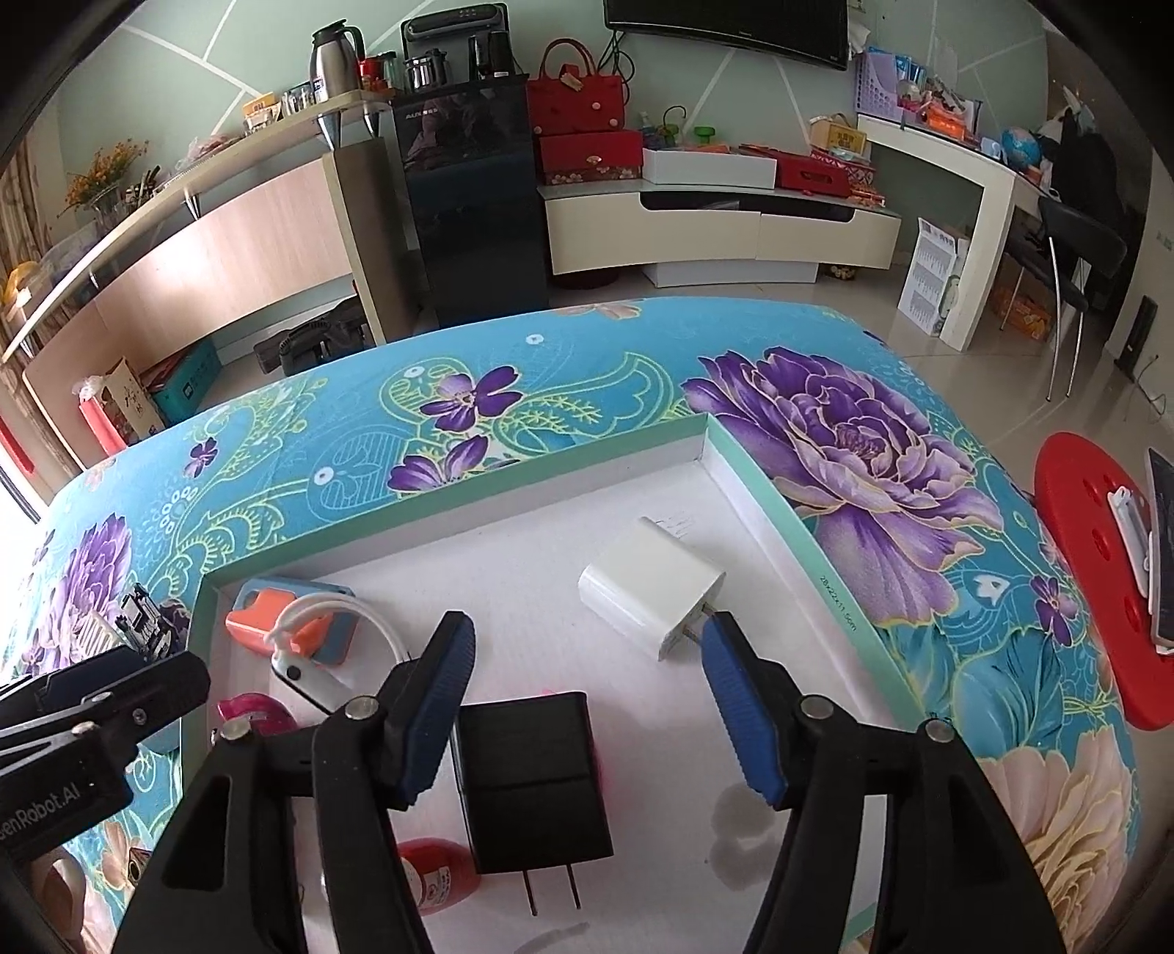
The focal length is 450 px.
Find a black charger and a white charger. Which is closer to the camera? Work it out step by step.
Black charger: at (533, 786), depth: about 10.3 cm
White charger: at (650, 599), depth: about 16.0 cm
Compare the depths: 10.3 < 16.0
Closer: black charger
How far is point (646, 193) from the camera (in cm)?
100.9
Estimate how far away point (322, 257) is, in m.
1.033
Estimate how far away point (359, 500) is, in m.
0.238
